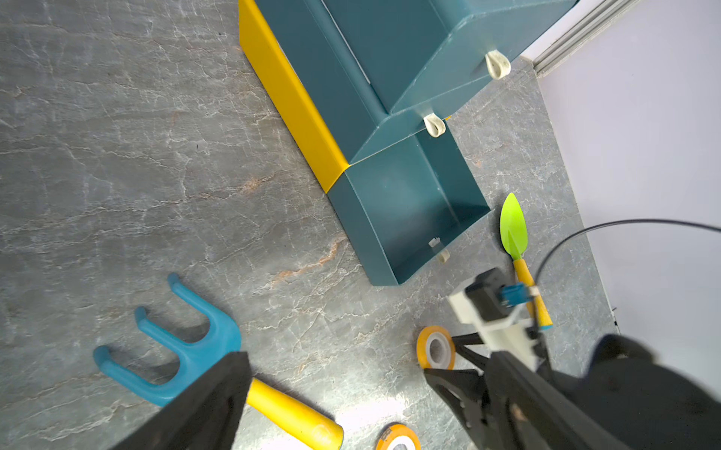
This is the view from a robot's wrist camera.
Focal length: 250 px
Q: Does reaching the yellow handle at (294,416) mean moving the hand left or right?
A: left
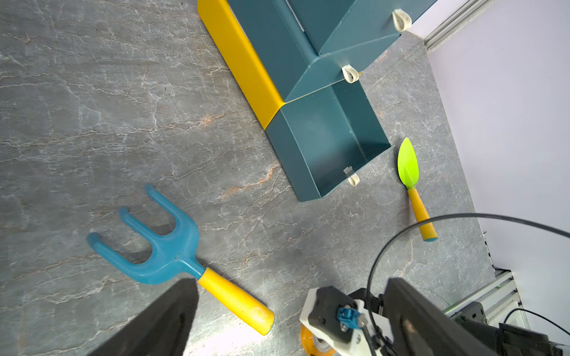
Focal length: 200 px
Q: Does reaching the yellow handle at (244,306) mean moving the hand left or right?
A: left
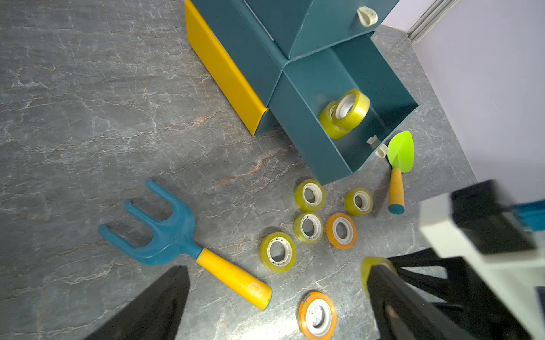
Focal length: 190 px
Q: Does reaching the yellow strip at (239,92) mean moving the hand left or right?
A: left
